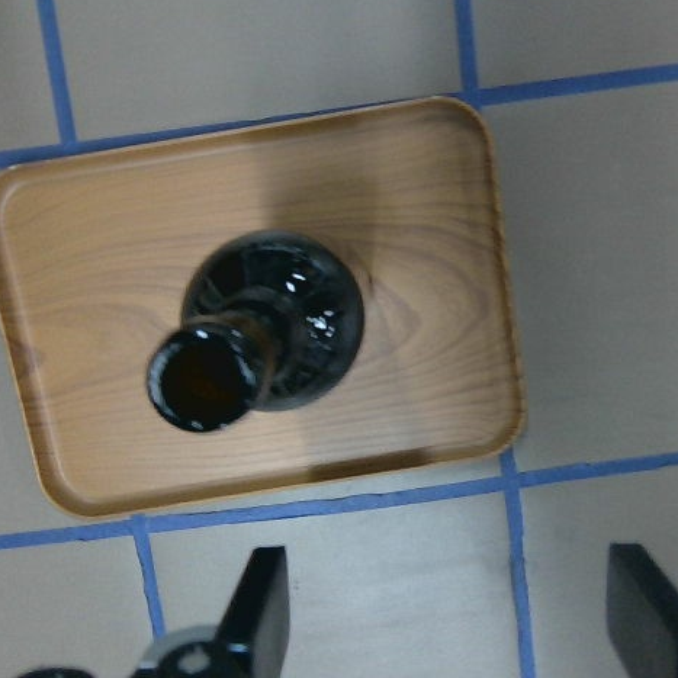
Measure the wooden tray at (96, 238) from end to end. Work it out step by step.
Real span: about 31.0 cm
Opposite edges: (9, 348), (505, 269)
Apparent span = sqrt((505 - 9)^2 + (348 - 269)^2) = 502 px
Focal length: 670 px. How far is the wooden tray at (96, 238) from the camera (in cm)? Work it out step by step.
Distance from the camera = focal length * real span / apparent span = 670 * 31.0 / 502 = 41.4 cm
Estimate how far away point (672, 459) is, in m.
0.434
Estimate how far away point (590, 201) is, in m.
0.410
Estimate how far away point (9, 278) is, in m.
0.410
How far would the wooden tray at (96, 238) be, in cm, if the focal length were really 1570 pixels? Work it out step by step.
Distance from the camera = focal length * real span / apparent span = 1570 * 31.0 / 502 = 97.0 cm
